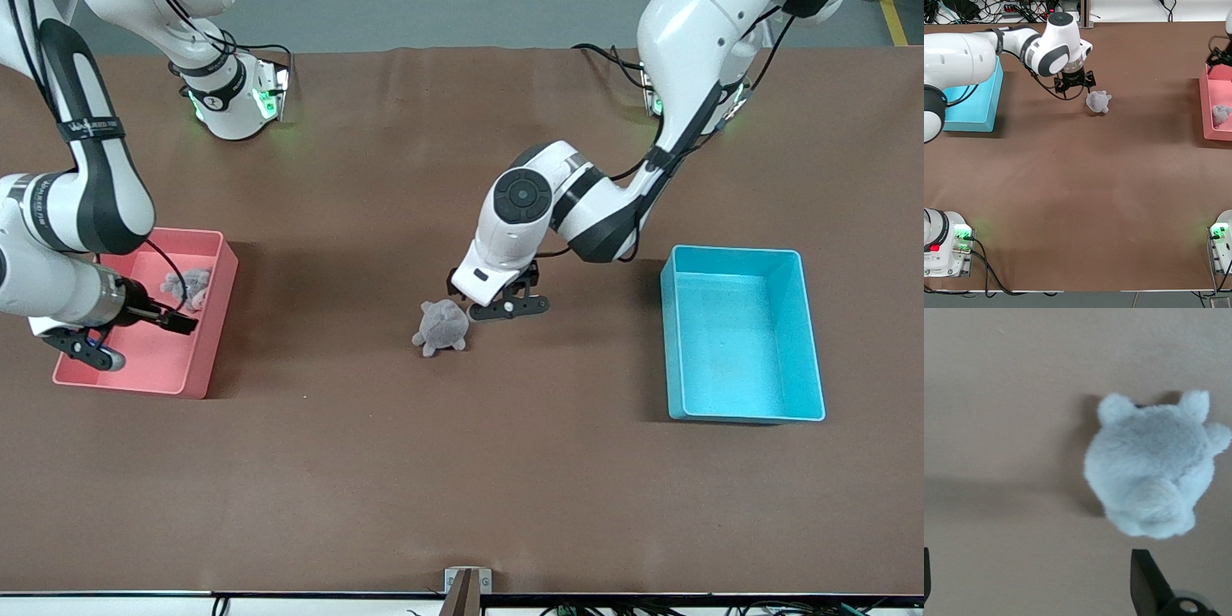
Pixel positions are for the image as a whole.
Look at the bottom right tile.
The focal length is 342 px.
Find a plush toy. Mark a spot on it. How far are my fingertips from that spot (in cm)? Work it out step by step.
Where the fingertips would meet: pixel (1030, 568), depth ≈ 16.4 cm
Plush toy: pixel (1155, 471), depth ≈ 19.4 cm
Ahead = object depth - fingertip depth = 19.4 - 16.4 = 3.0 cm
Right of the fingertips ≈ 6.9 cm
Down from the fingertips ≈ -4.4 cm
Straight-line distance = √(ahead² + right² + down²) = √(3.0² + 6.9² + (-4.4)²) = 8.7 cm
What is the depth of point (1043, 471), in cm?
26.7
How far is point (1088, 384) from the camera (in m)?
0.257
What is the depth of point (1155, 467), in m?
0.195
